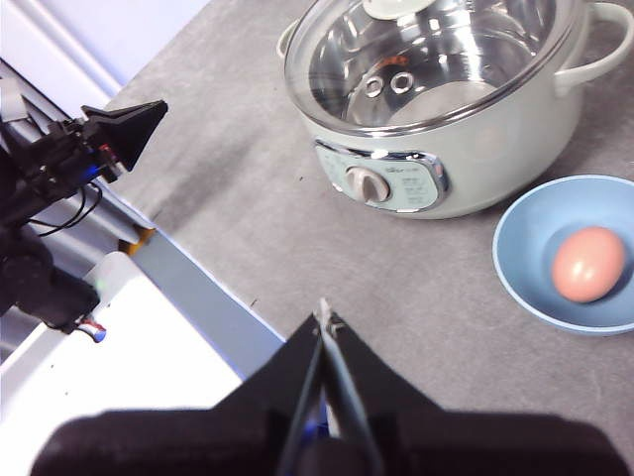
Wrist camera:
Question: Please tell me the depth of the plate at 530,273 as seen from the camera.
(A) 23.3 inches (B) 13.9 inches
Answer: B

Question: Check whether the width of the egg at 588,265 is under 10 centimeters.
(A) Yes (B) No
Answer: A

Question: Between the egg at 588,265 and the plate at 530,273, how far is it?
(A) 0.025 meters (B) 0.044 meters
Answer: B

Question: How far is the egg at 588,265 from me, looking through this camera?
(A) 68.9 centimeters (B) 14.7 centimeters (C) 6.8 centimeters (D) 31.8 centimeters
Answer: D

